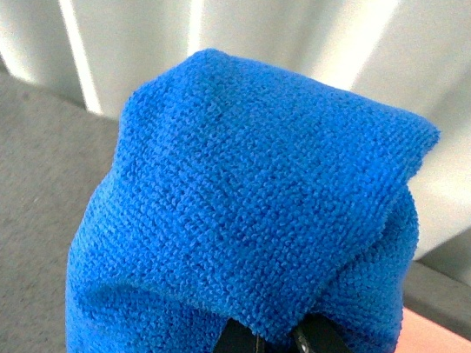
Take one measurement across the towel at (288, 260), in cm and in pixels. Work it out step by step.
True size ~ 8.6 cm
Opposite edges: (82, 219), (402, 284)
Apparent size = sqrt((402 - 82)**2 + (284 - 219)**2) = 327 px
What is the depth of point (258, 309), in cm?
7.5
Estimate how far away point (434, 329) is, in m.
0.346
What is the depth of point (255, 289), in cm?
7.6
